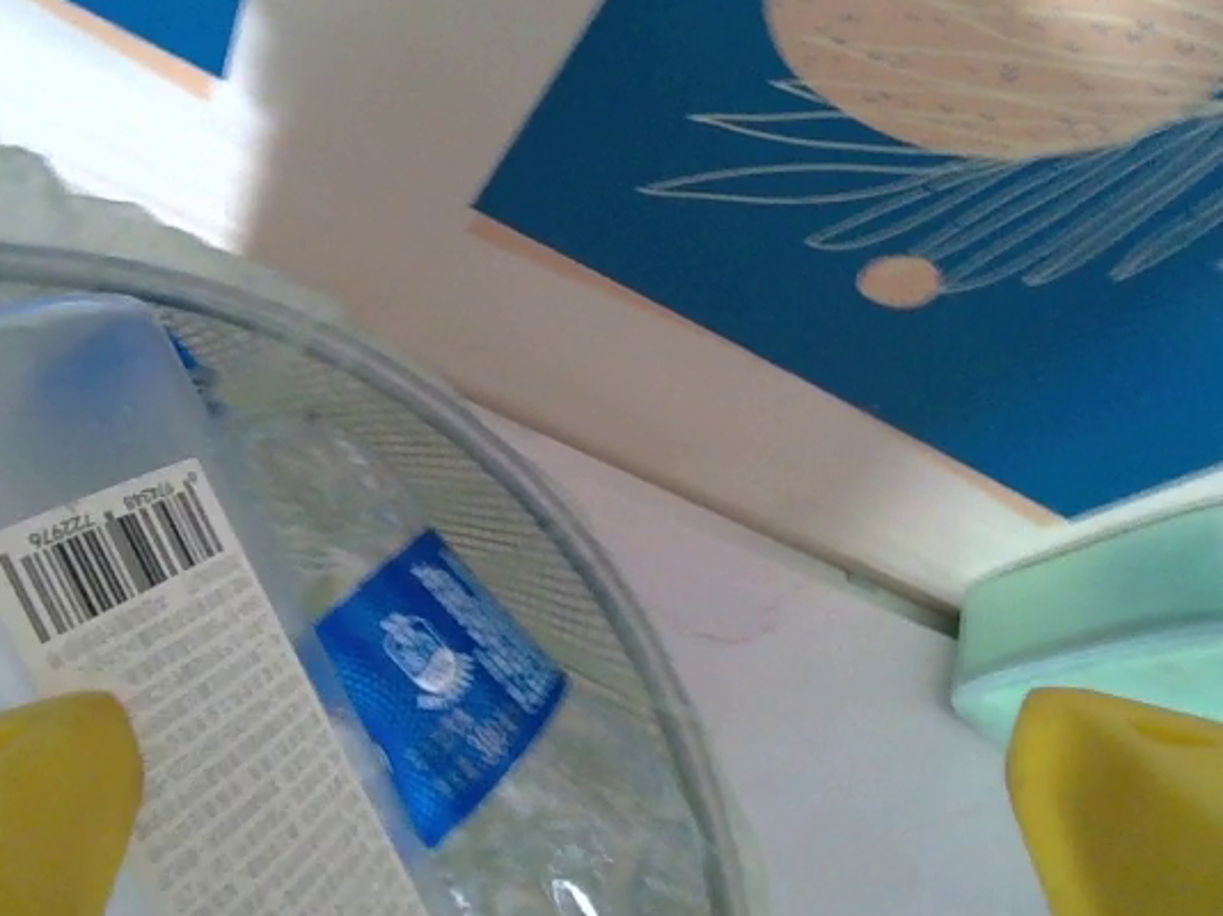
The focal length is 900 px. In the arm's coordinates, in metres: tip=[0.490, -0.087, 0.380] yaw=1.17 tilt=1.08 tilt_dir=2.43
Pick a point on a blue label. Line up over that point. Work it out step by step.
Blue label: pixel (436, 681)
Where the gripper would land: (361, 816)
Gap right in the image ≈ 0.008 m
Gap up in the image ≈ 0.021 m
Image right, in the arm's axes = (cos(yaw), sin(yaw)) = (cos(1.17), sin(1.17)) = (0.390, 0.921)
Image up, in the arm's axes = (-sin(yaw), cos(yaw)) = (-0.921, 0.390)
Move = gap right × image right + gap up × image up = 0.008 × (0.390, 0.921) + 0.021 × (-0.921, 0.390) = (-0.016, 0.016) m
New position = tip + move = (0.490, -0.087) + (-0.016, 0.016) = (0.474, -0.071) m
Distance to move = √((-0.016)² + 0.016²) = 0.023 m
Already lined up (within 0.02 m)? 0.023 ≥ 0.02, so no
